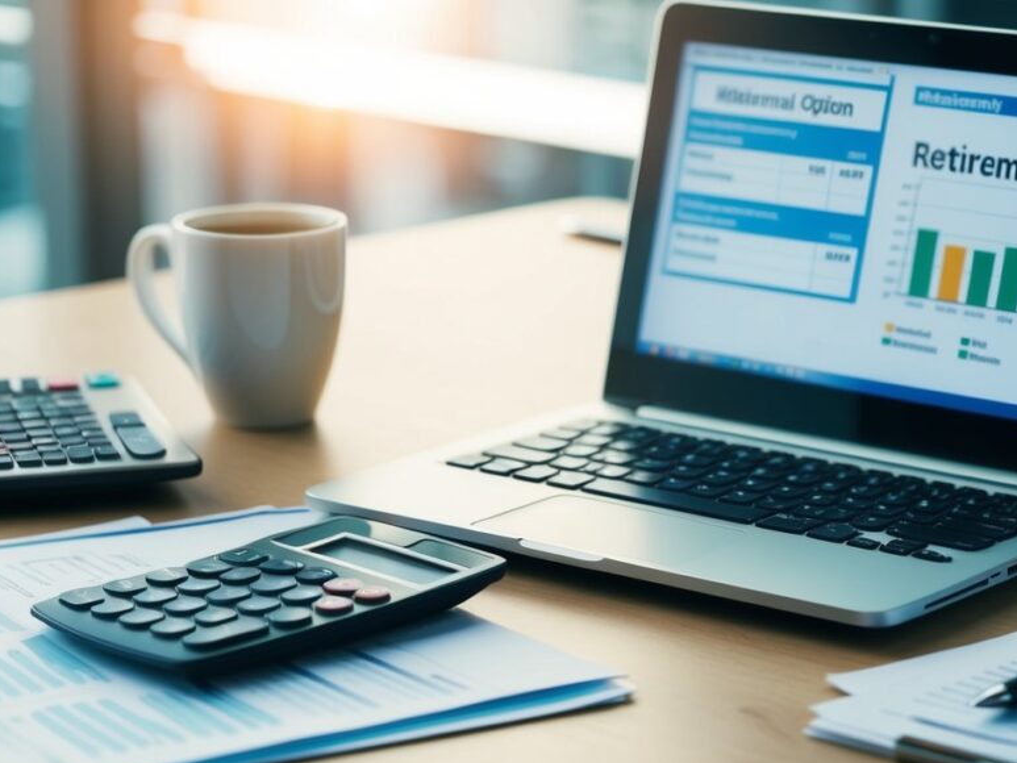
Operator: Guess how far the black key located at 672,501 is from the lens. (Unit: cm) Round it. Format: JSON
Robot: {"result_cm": 96}
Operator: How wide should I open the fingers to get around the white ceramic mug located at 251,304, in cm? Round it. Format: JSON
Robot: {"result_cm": 10}
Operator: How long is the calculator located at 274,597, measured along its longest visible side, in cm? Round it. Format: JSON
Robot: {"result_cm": 17}
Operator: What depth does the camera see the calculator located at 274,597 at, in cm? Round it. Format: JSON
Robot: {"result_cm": 85}
